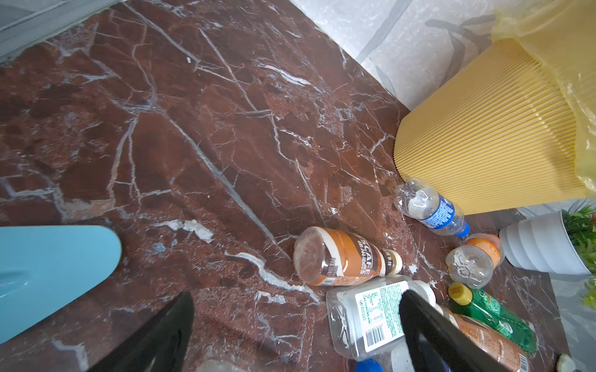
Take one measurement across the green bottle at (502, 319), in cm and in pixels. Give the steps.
Real size: about 16.1 cm
Edge pixels: (448, 290), (535, 338)
Size in the image = sqrt((535 - 448)^2 + (338 - 290)^2) = 99 px
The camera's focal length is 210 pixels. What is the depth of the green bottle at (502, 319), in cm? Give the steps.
Depth = focal length * real size / size in the image = 210 * 16.1 / 99 = 34.2 cm
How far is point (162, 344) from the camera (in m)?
0.07
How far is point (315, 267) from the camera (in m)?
0.21
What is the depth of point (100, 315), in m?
0.17
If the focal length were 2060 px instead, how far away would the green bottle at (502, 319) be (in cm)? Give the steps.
Depth = focal length * real size / size in the image = 2060 * 16.1 / 99 = 335.0 cm
